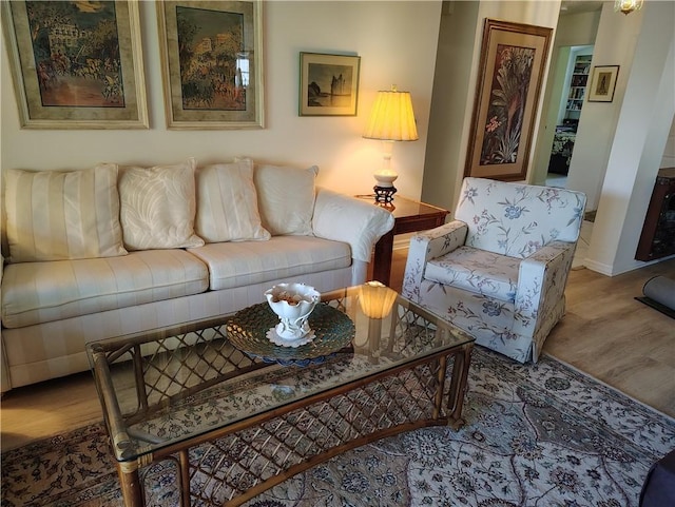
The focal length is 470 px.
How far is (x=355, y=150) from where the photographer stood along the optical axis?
345 centimetres

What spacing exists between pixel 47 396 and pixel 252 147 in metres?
1.79

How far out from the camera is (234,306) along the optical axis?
7.81 feet

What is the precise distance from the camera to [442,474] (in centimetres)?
167

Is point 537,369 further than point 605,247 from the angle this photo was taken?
No

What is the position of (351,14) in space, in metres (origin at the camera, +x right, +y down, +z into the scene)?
(0.10, -1.60, 3.12)

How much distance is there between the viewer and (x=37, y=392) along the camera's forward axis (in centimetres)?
203

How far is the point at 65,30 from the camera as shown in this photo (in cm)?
231

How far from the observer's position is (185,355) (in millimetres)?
1762

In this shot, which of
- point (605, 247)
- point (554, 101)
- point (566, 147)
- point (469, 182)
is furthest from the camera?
point (566, 147)

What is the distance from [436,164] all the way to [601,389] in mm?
2627

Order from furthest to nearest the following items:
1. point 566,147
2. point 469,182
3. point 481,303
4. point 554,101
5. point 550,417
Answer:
point 566,147 → point 554,101 → point 469,182 → point 481,303 → point 550,417

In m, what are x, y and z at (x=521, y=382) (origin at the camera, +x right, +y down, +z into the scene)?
(0.89, 0.62, 2.25)

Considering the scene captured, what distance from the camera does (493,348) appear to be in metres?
2.47

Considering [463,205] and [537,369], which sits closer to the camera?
[537,369]

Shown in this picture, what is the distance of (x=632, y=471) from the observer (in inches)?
68.5

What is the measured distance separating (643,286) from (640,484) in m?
2.13

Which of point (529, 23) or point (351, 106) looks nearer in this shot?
point (351, 106)

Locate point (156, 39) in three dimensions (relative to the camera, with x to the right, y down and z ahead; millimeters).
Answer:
(-979, -1159, 2523)

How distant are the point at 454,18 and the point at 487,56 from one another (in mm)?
448

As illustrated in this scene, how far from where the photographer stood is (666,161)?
13.5 feet

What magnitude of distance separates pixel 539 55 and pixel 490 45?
694mm

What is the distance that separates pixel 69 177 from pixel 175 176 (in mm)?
499
